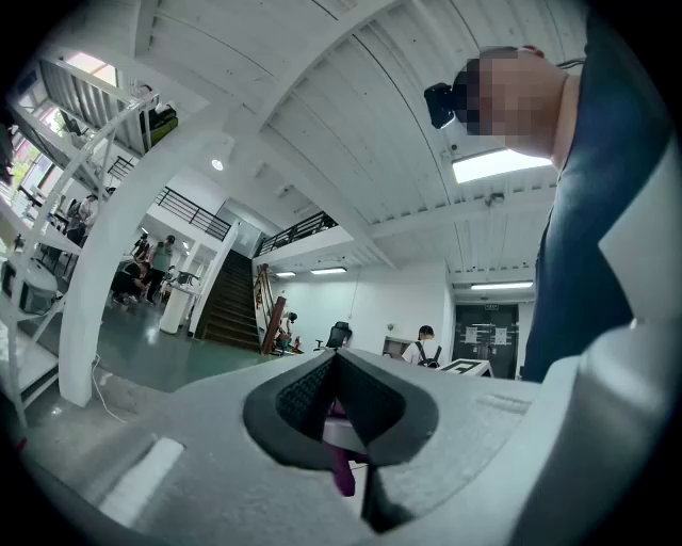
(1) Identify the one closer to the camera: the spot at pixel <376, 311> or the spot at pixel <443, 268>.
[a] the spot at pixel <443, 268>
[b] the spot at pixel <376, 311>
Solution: [a] the spot at pixel <443, 268>
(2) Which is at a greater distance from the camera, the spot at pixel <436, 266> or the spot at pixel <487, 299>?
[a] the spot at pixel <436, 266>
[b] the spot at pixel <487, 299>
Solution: [b] the spot at pixel <487, 299>
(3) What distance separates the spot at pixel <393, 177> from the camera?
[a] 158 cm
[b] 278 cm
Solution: [a] 158 cm
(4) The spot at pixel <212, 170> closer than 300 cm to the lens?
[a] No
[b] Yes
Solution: [a] No
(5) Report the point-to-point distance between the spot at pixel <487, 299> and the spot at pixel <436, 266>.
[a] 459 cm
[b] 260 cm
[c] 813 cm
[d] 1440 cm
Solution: [b] 260 cm
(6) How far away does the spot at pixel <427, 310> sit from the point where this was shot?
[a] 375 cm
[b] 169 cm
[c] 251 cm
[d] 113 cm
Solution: [c] 251 cm
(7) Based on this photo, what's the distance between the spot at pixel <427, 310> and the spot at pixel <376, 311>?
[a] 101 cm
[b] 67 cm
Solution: [a] 101 cm
